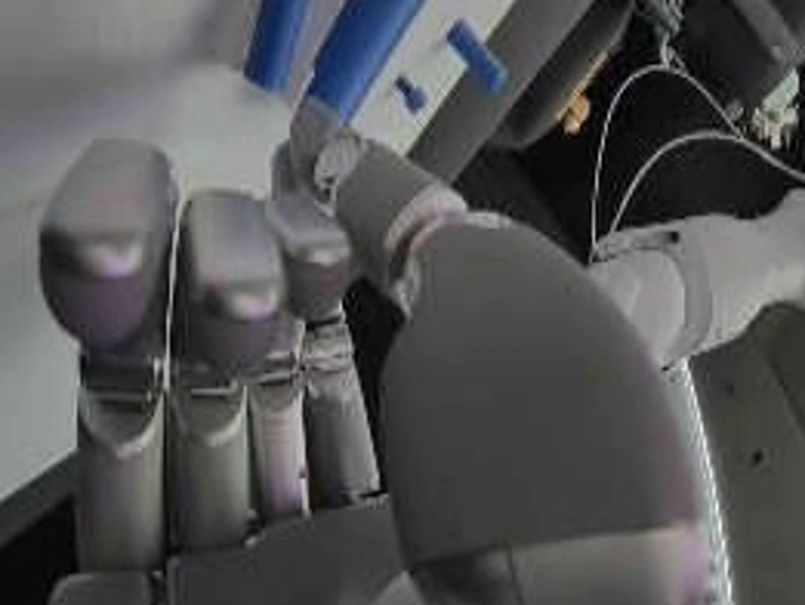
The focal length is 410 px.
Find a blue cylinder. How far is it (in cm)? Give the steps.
Location: (374, 16)
Edge pixels: (339, 16), (392, 49)
Size in the image = √((392 - 339)² + (49 - 16)²) = 62 px
Physical size ≈ 2.2 cm
Depth = focal length × physical size / size in the image = 410 × 2.2 / 62 = 14.5 cm
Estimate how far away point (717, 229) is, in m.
0.339
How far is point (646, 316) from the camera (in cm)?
31.7
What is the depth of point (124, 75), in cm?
10.9
